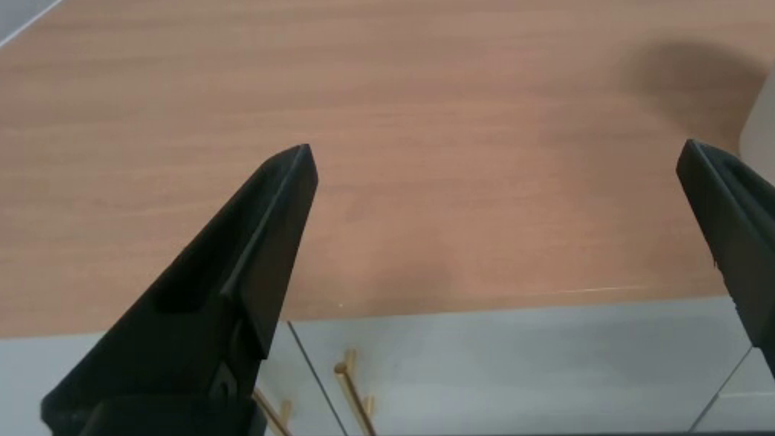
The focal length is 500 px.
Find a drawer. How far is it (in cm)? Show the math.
Location: (619, 367)
Edges: (325, 385), (738, 362)
Size in pixels = √((738 - 325)² + (385 - 362)²) = 414 px
Real size ≈ 38.9 cm
Distance from the camera = focal length × real size / size in pixels = 500 × 38.9 / 414 = 47.0 cm
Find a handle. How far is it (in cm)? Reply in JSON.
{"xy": [361, 406], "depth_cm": 46.2}
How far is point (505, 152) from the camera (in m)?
0.459
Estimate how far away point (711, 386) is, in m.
0.527
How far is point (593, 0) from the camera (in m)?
0.695
